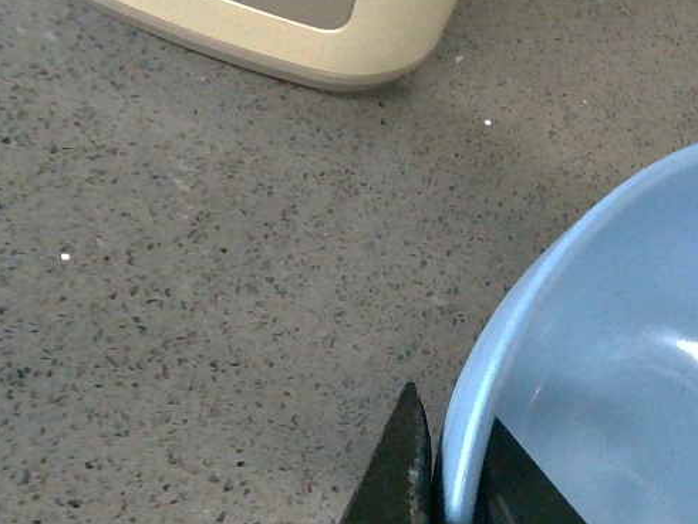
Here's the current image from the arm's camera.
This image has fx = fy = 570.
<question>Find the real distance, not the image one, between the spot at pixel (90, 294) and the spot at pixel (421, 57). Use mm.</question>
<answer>137</answer>
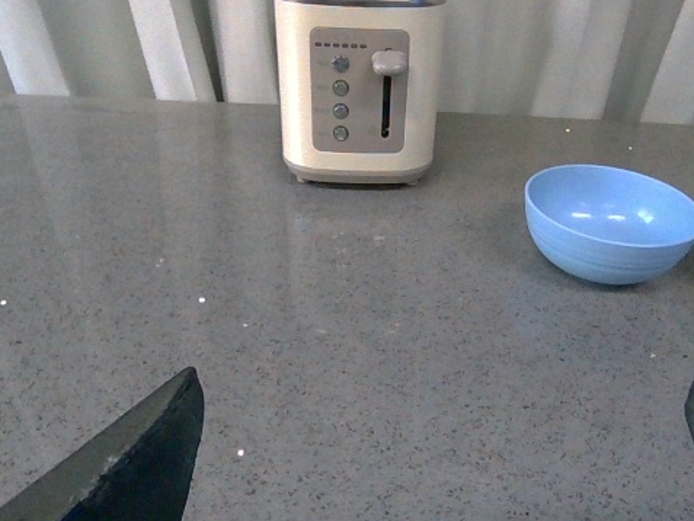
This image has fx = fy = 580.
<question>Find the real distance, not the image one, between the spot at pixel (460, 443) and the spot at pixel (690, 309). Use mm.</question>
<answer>228</answer>
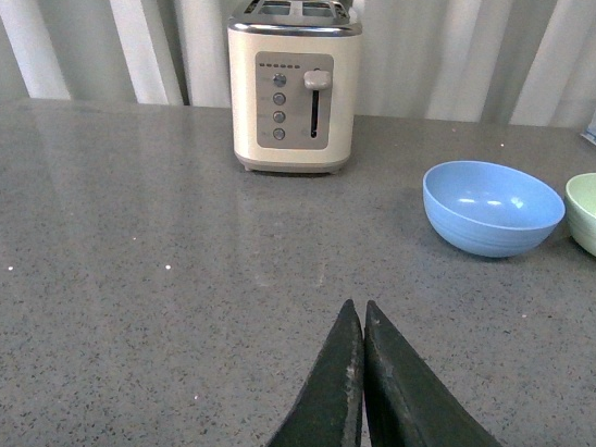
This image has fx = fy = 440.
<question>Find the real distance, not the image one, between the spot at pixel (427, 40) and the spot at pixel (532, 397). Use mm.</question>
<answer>590</answer>
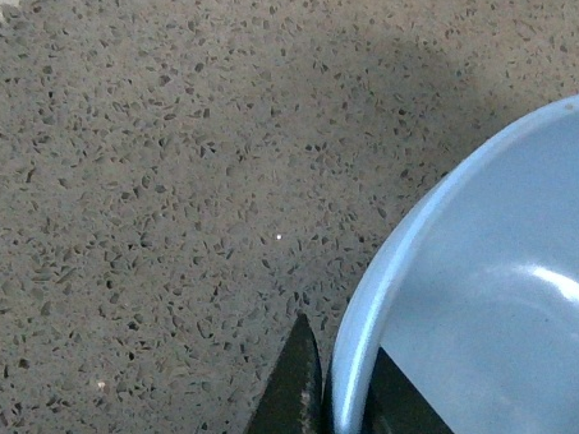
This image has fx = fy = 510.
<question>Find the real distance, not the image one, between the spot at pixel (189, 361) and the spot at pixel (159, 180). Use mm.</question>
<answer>48</answer>
